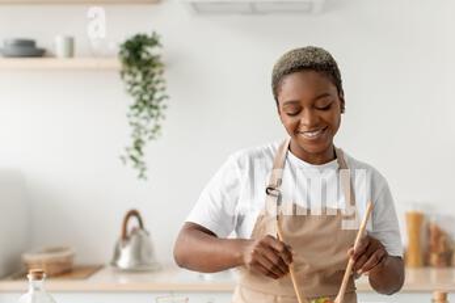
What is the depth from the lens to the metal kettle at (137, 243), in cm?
376.6
